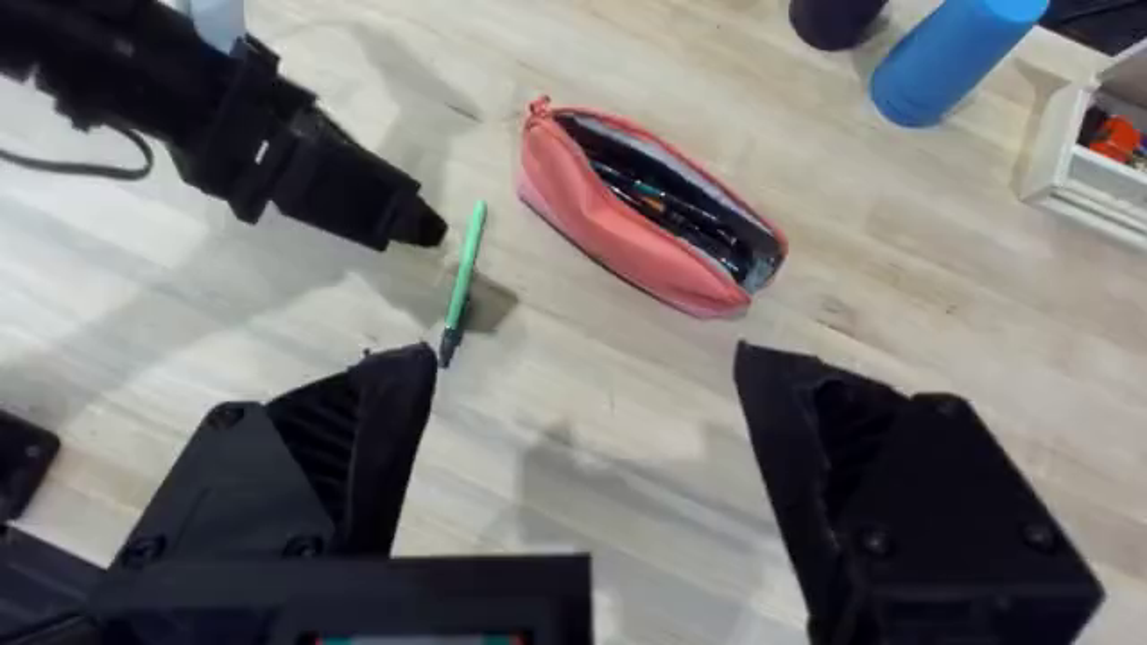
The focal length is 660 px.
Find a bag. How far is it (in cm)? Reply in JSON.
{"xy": [631, 199], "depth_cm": 50.3}
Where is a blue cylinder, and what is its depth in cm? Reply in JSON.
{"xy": [965, 36], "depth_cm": 49.2}
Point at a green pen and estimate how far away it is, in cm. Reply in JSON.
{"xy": [452, 337], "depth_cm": 53.3}
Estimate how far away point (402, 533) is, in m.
0.513
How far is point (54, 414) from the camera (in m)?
0.514
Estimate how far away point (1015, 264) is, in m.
0.580
